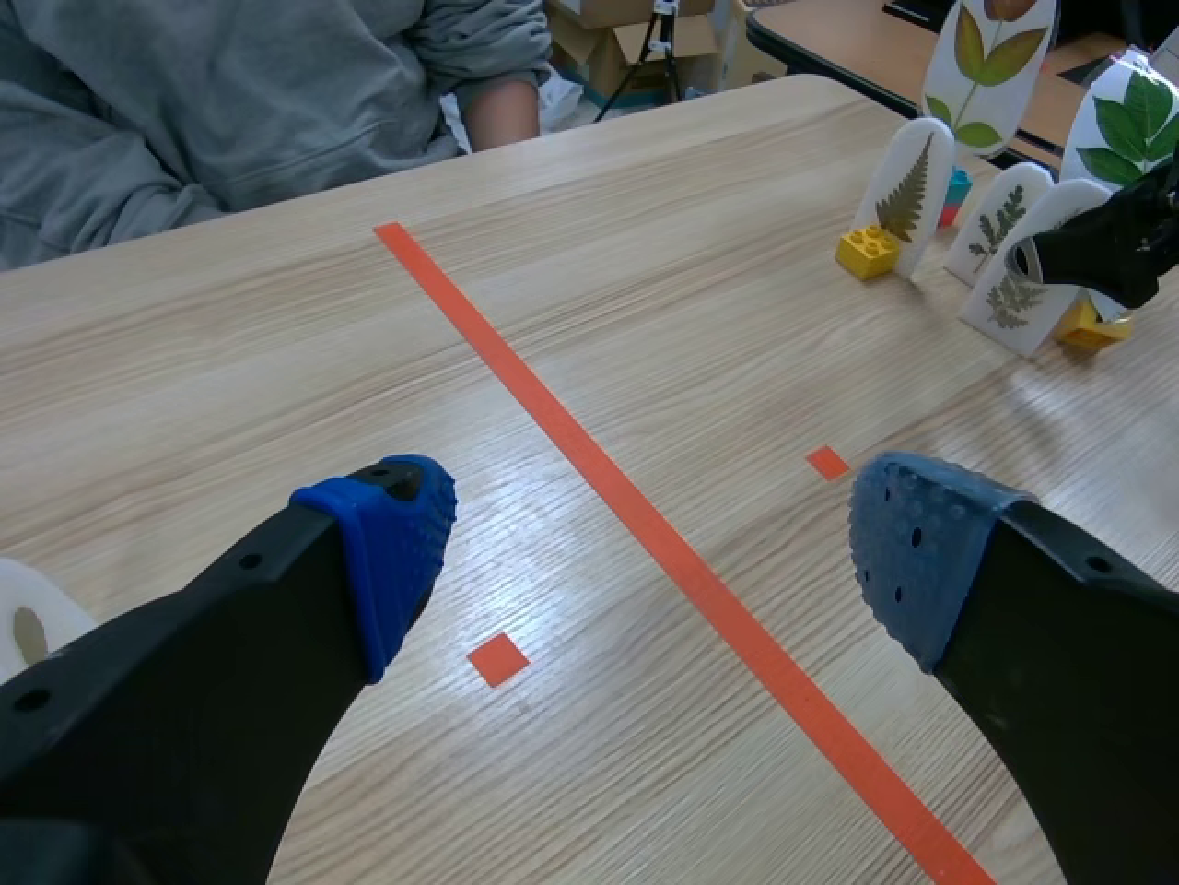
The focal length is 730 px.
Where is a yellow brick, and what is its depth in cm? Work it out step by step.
Position in the image: (870, 249)
Edges: (839, 262), (897, 243)
Size in the image = sqrt((897 - 839)^2 + (262 - 243)^2) = 61 px
Physical size ≈ 4.2 cm
Depth = focal length * physical size / size in the image = 730 * 4.2 / 61 = 50.3 cm
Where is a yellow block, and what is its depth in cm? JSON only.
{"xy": [1082, 330], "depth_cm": 49.0}
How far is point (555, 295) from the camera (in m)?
0.49
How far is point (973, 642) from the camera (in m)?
0.10
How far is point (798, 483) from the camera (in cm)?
40.4
